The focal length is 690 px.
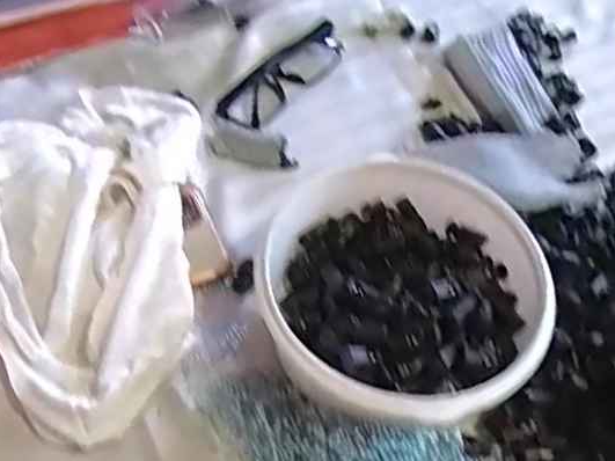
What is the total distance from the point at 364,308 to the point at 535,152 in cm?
21.0

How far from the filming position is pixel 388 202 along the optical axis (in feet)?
1.479

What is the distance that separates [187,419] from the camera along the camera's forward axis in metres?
0.405

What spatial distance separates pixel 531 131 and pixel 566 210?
0.075 m

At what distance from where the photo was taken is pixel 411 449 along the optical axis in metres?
0.369

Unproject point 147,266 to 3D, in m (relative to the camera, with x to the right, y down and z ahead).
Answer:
(-0.096, 0.022, 0.416)

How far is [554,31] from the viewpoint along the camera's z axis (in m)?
0.639

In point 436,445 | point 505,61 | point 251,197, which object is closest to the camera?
point 436,445

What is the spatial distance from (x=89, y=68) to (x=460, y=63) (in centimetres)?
31.5

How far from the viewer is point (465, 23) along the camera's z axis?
2.117 ft

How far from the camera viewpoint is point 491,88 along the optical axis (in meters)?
0.565

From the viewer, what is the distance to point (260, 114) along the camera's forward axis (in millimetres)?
560

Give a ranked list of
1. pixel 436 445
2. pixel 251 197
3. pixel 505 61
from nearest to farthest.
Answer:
pixel 436 445, pixel 251 197, pixel 505 61

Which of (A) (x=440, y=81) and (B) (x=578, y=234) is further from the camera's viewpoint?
(A) (x=440, y=81)

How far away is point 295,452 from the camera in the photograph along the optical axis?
1.244 ft

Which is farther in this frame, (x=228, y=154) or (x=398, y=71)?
(x=398, y=71)

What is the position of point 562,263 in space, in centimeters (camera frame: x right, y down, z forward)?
(16.7, 2.2, 45.2)

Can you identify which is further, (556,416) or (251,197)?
(251,197)

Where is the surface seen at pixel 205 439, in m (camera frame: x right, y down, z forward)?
(-0.058, 0.120, 0.397)

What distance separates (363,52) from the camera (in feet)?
1.995

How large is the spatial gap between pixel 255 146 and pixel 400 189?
13.1cm

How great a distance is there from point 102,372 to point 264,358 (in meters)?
0.096

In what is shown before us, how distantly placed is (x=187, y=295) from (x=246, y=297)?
0.047m
